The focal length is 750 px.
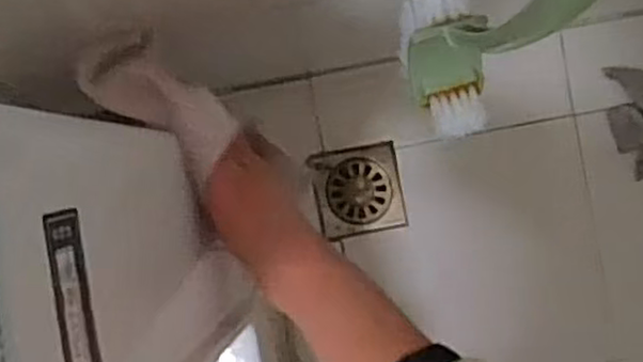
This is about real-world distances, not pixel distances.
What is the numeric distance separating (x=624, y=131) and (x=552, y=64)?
11.8cm

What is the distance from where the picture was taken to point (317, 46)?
0.87m

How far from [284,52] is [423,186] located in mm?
226

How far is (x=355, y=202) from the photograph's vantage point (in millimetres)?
896

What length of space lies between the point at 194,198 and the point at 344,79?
48.2 centimetres

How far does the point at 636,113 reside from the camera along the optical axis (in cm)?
85.8

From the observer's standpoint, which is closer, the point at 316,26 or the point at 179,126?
the point at 179,126

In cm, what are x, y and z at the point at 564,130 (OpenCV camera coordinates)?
(28.4, -5.9, 86.3)

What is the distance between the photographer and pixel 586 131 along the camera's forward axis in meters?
0.87

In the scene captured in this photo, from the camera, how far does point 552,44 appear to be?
859 mm

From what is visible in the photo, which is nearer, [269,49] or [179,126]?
[179,126]

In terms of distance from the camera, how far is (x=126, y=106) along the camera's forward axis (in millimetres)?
418

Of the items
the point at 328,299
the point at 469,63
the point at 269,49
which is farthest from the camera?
the point at 269,49

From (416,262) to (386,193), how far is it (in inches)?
3.48

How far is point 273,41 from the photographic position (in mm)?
860

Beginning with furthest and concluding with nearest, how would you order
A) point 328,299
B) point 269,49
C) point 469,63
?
point 269,49 → point 469,63 → point 328,299

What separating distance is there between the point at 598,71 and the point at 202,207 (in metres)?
0.62

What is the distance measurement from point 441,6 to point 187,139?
171 mm

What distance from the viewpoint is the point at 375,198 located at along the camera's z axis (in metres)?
0.89

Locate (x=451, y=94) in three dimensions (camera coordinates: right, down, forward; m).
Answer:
(0.087, -0.058, 0.494)

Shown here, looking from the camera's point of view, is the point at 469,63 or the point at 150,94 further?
the point at 469,63

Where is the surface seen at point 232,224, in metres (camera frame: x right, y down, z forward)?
(-0.049, 0.024, 0.416)

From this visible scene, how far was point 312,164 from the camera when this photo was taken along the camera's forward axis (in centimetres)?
89.1
